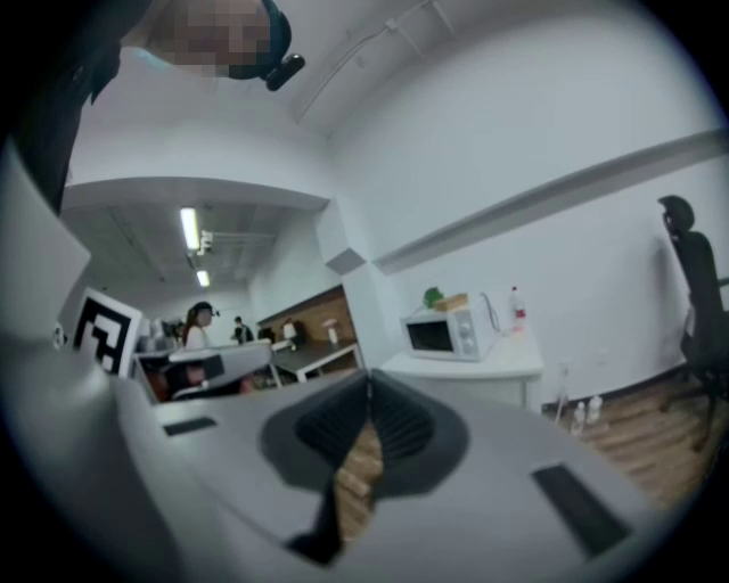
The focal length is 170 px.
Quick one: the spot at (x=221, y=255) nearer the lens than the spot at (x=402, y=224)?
Nope

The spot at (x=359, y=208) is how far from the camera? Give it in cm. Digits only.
144

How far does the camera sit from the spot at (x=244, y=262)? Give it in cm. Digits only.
447

